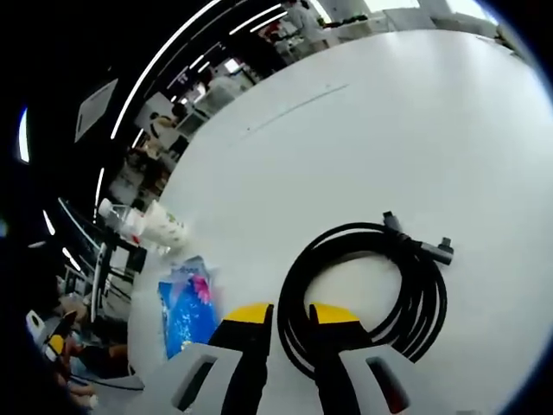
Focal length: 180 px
Query: depth of the table at (389, 130)
(Unit: centimetres)
Result: The depth is 16.2 cm.
Query: Could you estimate how much farther the surface at (150, 103) is from the camera than the surface at (415, 311)? (Unit: centimetres)
Result: Something like 263.4 cm.
Query: depth of the surface at (354, 322)
(Unit: centimetres)
Result: Roughly 7.8 cm.
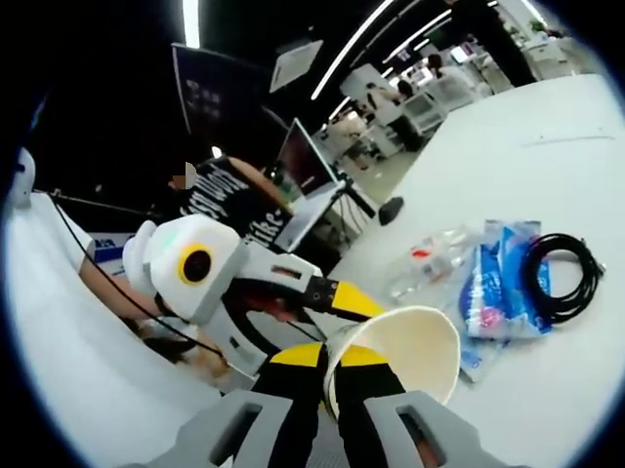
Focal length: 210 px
Query: depth of the laptop at (312, 161)
(Unit: centimetres)
Result: The depth is 59.4 cm.
Query: Could you estimate how much farther the mouse at (391, 210) is from the camera than the surface at (456, 389)? (Unit: centimetres)
Result: Something like 38.4 cm.
Query: depth of the cup at (405, 346)
(Unit: centimetres)
Result: Roughly 12.4 cm.
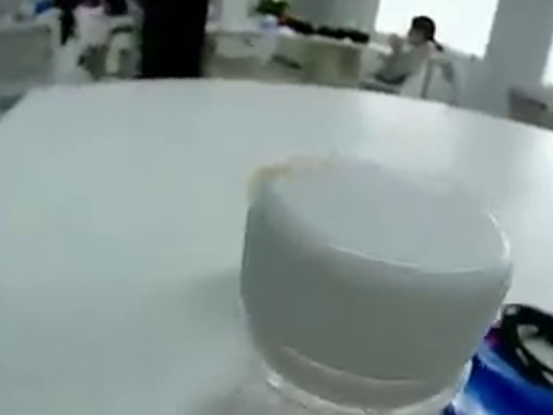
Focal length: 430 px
Query: depth of the white table at (108, 223)
(Unit: centimetres)
Result: The depth is 37.4 cm.
Query: Could you estimate how much farther the surface at (479, 11) is from the camera than the surface at (108, 278)? (Unit: centimetres)
Result: Something like 274.4 cm.
Query: depth of the surface at (227, 124)
(Unit: centimetres)
Result: Roughly 68.6 cm.
